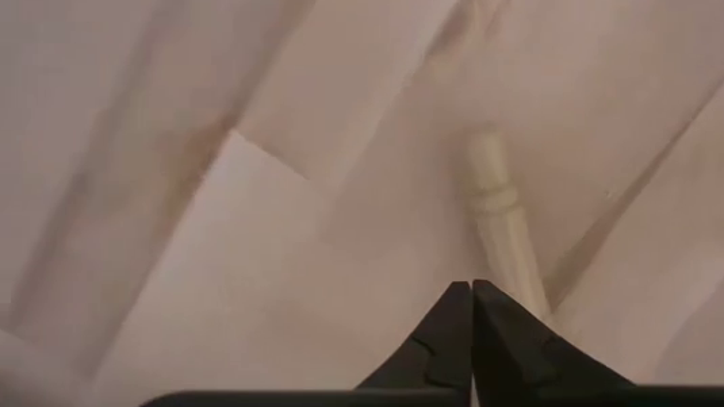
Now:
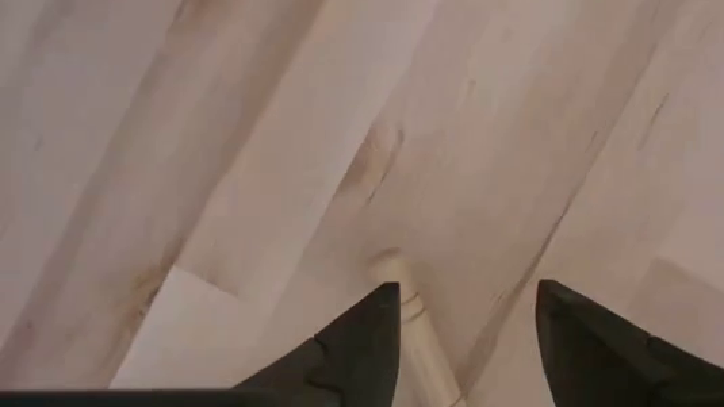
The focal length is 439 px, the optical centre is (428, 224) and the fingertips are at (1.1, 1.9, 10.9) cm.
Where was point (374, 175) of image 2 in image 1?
[472, 35]
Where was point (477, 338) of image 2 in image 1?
[569, 251]
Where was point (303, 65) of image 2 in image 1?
out of view
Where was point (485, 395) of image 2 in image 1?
[574, 313]
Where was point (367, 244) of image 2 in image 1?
[456, 117]
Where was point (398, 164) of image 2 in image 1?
[503, 24]
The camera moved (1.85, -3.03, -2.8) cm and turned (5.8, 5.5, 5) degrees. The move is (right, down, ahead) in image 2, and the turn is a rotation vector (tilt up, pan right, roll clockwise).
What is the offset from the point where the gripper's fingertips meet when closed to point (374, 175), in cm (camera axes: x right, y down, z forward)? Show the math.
Match in image 1: (472, 35)
Lens distortion: small
Corrected for the turn = (472, 35) rotated by (-5.8, -5.5, -5) degrees = (415, 85)
Disparity in y = 85 - 175 = -90 px
Pixels from centre = 85 - 224 = -139 px
Depth = (focal length * move down - pixels from centre * move ahead) / disparity = (439 * (-3.03) - (-139) * (-2.8)) / (-90) = (-1330.17 - 389.2) / (-90) = -1719.37 / (-90) = 19.1 cm
Right of the camera = (x - centre x) * depth / focal length = (374 - 428) * 19.1 / 439 = -2.3 cm
Down from the camera = (y - centre y) * depth / focal length = (175 - 224) * 19.1 / 439 = -2.1 cm
Offset = (right, down, depth) - fingertips = (-2.3, -2.1, 19.1) - (1.1, 1.9, 10.9) = (-3.4, -4.0, 8.2) cm
Would closing now pinch that exact spot? no
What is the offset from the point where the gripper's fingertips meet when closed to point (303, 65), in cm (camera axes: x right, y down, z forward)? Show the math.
Match in image 1: out of view, so can't triangulate
Estimated depth: about 18.2 cm
Right of the camera = (x - centre x) * depth / focal length = (303 - 428) * 18.2 / 439 = -5.2 cm
Down from the camera = (y - centre y) * depth / focal length = (65 - 224) * 18.2 / 439 = -6.6 cm
Offset = (right, down, depth) - fingertips = (-5.2, -6.6, 18.2) - (1.1, 1.9, 10.9) = (-6.3, -8.5, 7.3) cm
Would closing now pinch that exact spot? no
